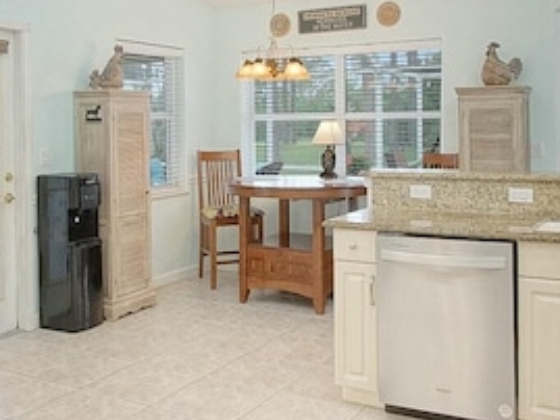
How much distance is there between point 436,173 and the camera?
3626 mm

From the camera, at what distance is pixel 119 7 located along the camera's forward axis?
5.28 metres

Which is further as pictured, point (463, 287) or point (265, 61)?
point (265, 61)

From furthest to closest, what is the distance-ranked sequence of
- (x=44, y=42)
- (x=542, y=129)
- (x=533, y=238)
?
(x=542, y=129) → (x=44, y=42) → (x=533, y=238)

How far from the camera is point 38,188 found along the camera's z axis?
4615mm

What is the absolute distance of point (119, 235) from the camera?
4.89 m

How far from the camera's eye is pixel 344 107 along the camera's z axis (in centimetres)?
637

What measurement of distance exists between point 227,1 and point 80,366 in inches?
146

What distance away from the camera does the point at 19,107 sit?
14.8 ft

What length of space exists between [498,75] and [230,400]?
10.5ft

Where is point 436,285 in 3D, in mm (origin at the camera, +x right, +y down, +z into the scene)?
(670, 314, 3099)

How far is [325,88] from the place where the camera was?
6.46m

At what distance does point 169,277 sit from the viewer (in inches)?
237

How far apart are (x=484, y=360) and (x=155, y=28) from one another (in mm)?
3909

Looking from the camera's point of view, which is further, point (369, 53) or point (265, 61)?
point (369, 53)

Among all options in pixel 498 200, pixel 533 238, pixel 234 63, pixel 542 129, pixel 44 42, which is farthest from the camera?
pixel 234 63

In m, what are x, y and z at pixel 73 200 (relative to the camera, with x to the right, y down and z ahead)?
(-1.34, -0.07, 4.50)

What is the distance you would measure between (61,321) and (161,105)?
7.48 ft

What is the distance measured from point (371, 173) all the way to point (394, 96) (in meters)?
2.63

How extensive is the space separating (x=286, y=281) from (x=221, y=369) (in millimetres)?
1384

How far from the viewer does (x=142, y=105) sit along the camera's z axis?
196 inches

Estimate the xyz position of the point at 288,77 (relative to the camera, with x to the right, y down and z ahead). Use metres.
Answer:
(0.06, -0.96, 4.96)

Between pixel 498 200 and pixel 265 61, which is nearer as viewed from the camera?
pixel 498 200
